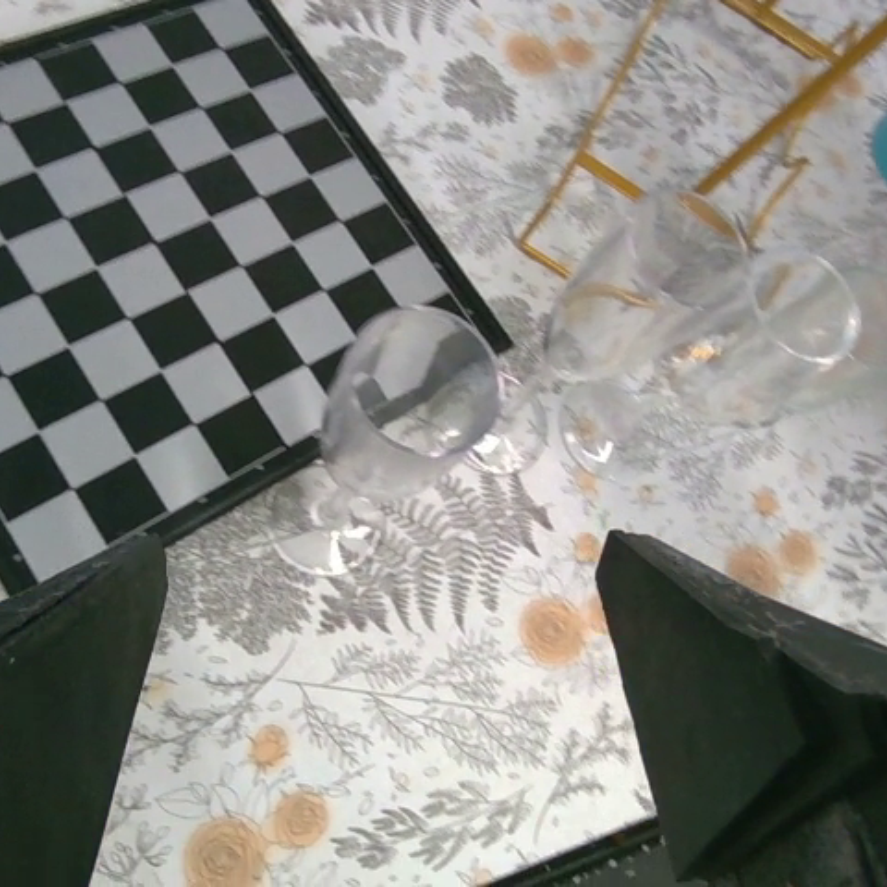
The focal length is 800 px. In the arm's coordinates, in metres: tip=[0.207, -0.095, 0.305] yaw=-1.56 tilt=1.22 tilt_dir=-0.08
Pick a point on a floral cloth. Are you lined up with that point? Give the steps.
Floral cloth: pixel (385, 730)
Where the gripper would land if lowered vertically: (252, 664)
Gap right in the image ≈ 0.073 m
Gap up in the image ≈ -0.033 m
Image right, in the arm's axes = (cos(yaw), sin(yaw)) = (cos(-1.56), sin(-1.56)) = (0.011, -1.000)
Image up, in the arm's axes = (-sin(yaw), cos(yaw)) = (1.000, 0.011)
Move = gap right × image right + gap up × image up = 0.073 × (0.011, -1.000) + (-0.033) × (1.000, 0.011) = (-0.032, -0.073) m
Target = tip + move = (0.207, -0.095) + (-0.032, -0.073) = (0.175, -0.168) m
Distance to move = √((-0.032)² + (-0.073)²) = 0.080 m
Lined up (within 0.02 m)? 0.080 ≥ 0.02, so no
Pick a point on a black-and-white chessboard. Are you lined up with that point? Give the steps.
Black-and-white chessboard: pixel (113, 226)
Where the gripper would land if lowered vertically: (252, 664)
Gap right in the image ≈ -0.096 m
Gap up in the image ≈ 0.240 m
Image right, in the arm's axes = (cos(yaw), sin(yaw)) = (cos(-1.56), sin(-1.56)) = (0.011, -1.000)
Image up, in the arm's axes = (-sin(yaw), cos(yaw)) = (1.000, 0.011)
Move = gap right × image right + gap up × image up = -0.096 × (0.011, -1.000) + 0.240 × (1.000, 0.011) = (0.239, 0.099) m
Target = tip + move = (0.207, -0.095) + (0.239, 0.099) = (0.446, 0.004) m
Distance to move = √(0.239² + 0.099²) = 0.259 m
Lined up (within 0.02 m)? 0.259 ≥ 0.02, so no
